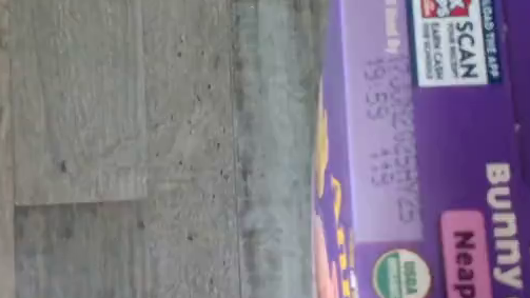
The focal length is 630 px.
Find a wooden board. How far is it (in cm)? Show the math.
Pixel: (79, 131)
Opposite edges: (12, 39), (140, 35)
Size in the image = sqrt((140 - 12)^2 + (39 - 35)^2) = 128 px
True size: about 8.3 cm
Depth = focal length * true size / size in the image = 630 * 8.3 / 128 = 40.9 cm
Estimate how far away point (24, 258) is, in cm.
40.8
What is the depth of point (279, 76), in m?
0.418
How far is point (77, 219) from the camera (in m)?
0.410
